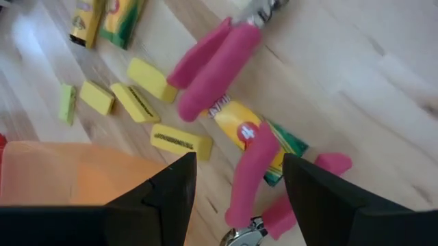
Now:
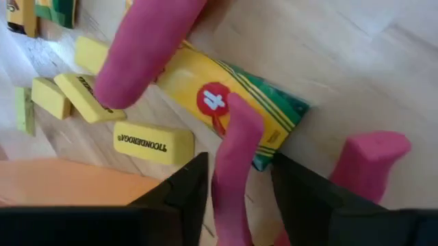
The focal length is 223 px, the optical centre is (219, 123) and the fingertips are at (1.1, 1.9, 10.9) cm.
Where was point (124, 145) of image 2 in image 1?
[159, 141]
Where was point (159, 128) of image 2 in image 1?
[189, 133]
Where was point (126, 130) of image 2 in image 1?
[162, 131]
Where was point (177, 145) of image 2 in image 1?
[200, 146]
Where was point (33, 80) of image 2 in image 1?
[84, 82]
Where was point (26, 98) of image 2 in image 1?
[71, 94]
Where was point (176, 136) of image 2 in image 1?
[201, 140]
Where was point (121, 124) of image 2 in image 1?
[159, 126]
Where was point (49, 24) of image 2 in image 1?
[105, 42]
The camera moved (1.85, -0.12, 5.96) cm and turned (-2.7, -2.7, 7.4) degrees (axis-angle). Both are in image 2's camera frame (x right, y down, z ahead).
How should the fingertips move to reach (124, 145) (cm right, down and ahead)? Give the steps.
In image 1: (159, 141)
Lens distortion: small
Corrected for the turn = (159, 141) rotated by (2.7, 2.7, -7.4) degrees = (172, 137)
Parallax in x = 172 − 124 = 48 px
Pixels from centre = 172 − 219 = -47 px
Depth = (focal length × move right − pixels from centre × move ahead) / parallax = (223 × 1.85 − (-47) × 5.96) / 48 = (412.55 − (-280.12)) / 48 = 692.67 / 48 = 14.4 cm
Right of the camera = (x − centre x) × depth / focal length = (124 − 219) × 14.4 / 223 = -6.1 cm
Down from the camera = (y − centre y) × depth / focal length = (145 − 123) × 14.4 / 223 = 1.4 cm
Offset = (right, down, depth) − fingertips = (-6.1, 1.4, 14.4) − (1.1, 1.9, 10.9) = (-7.2, -0.5, 3.5) cm
Is that point where the fingertips would close? no
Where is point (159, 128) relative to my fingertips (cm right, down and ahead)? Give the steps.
In image 1: (189, 133)
Lens distortion: small
Corrected for the turn = (189, 133) rotated by (2.7, 2.7, -7.4) degrees = (200, 126)
Parallax in x = 200 − 159 = 41 px
Pixels from centre = 200 − 219 = -19 px
Depth = (focal length × move right − pixels from centre × move ahead) / parallax = (223 × 1.85 − (-19) × 5.96) / 41 = (412.55 − (-113.24)) / 41 = 525.79 / 41 = 12.8 cm
Right of the camera = (x − centre x) × depth / focal length = (159 − 219) × 12.8 / 223 = -3.4 cm
Down from the camera = (y − centre y) × depth / focal length = (128 − 123) × 12.8 / 223 = 0.3 cm
Offset = (right, down, depth) − fingertips = (-3.4, 0.3, 12.8) − (1.1, 1.9, 10.9) = (-4.5, -1.6, 1.9) cm
Is that point where the fingertips would close? no
